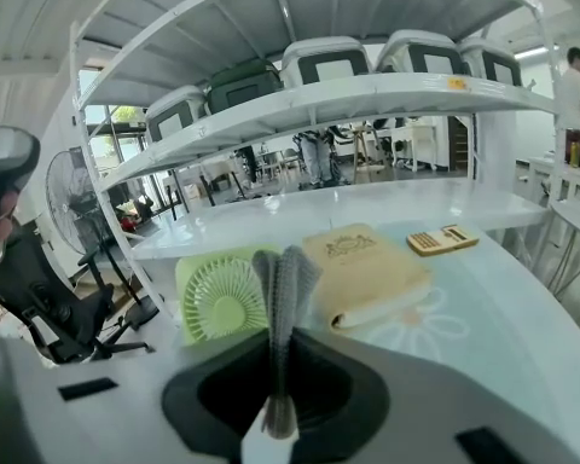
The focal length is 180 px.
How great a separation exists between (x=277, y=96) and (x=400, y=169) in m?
3.60

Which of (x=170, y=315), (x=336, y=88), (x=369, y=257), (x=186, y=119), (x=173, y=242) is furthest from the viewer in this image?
(x=170, y=315)

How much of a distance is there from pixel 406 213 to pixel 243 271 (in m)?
0.58

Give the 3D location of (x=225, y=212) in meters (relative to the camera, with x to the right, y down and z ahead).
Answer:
(-0.375, -0.118, 1.011)

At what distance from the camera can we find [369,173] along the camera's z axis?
2.21 m

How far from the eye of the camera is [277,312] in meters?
0.10

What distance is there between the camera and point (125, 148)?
3265 millimetres

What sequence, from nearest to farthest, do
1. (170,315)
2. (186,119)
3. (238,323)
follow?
(238,323)
(186,119)
(170,315)

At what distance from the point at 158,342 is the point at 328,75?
66.94 inches

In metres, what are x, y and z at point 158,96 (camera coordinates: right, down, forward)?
(-0.766, -0.818, 0.780)

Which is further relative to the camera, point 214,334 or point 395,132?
point 395,132

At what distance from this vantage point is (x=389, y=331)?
0.20m

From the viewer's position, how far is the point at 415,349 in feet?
0.55

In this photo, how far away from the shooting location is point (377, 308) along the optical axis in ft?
0.69

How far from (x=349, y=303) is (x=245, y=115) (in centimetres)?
48.1

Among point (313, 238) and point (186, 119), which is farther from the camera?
point (186, 119)

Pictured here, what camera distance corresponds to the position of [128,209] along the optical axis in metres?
3.15

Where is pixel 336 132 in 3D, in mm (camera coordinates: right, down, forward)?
(271, -575, 963)

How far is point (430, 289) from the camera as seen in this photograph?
22.1 cm

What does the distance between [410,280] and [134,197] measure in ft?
15.51

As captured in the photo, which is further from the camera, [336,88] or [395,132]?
[395,132]

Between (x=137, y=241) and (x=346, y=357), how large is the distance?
111.9 cm

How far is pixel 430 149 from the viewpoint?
8.379 ft
